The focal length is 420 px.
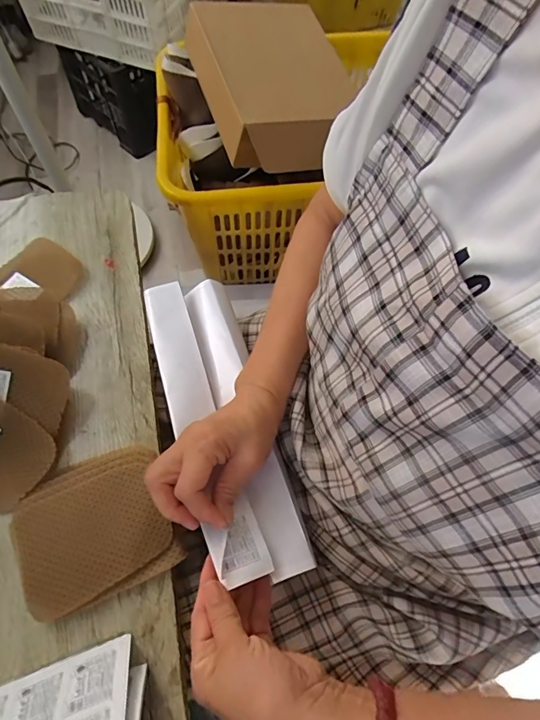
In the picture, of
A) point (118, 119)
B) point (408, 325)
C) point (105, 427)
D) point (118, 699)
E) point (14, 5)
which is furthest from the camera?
point (14, 5)

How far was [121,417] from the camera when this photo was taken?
42.7 centimetres

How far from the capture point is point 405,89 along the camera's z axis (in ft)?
0.78

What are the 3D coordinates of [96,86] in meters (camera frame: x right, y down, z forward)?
(-0.569, -0.899, 1.378)

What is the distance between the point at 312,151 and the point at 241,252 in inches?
11.02

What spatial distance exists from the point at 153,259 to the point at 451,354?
3.572 ft

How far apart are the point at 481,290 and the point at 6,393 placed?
15.86 inches

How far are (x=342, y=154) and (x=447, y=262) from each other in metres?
0.17

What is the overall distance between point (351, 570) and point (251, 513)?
0.10 m

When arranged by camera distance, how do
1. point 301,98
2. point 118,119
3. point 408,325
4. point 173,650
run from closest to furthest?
point 408,325
point 173,650
point 301,98
point 118,119

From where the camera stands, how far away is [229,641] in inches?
11.06

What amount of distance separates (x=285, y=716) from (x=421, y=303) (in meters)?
0.25

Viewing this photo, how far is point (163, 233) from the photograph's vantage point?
122.3cm

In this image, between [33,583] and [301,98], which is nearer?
[33,583]

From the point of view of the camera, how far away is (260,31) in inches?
36.53

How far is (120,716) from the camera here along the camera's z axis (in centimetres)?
28.4

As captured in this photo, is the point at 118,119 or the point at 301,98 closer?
the point at 301,98

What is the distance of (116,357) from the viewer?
17.96 inches

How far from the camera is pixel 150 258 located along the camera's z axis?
1167mm

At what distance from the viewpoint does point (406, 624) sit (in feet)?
1.16

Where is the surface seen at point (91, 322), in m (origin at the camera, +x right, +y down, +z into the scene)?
(-0.204, -0.043, 0.479)

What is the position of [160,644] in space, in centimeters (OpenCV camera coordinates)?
(-8.9, 23.0, 34.0)

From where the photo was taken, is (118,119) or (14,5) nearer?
(118,119)
